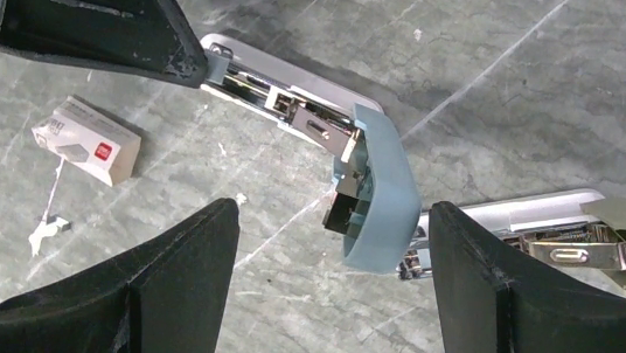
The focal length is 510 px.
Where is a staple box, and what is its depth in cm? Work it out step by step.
Position in the image: (88, 140)
Opposite edges: (49, 116), (133, 166)
Span in the image = sqrt((133 - 49)^2 + (166 - 116)^2) = 98 px
Actual span ≈ 5.5 cm
Distance = focal length * actual span / span in the image = 510 * 5.5 / 98 = 28.6 cm
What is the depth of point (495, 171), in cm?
24.3
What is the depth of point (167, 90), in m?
0.28
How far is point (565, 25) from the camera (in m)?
0.22
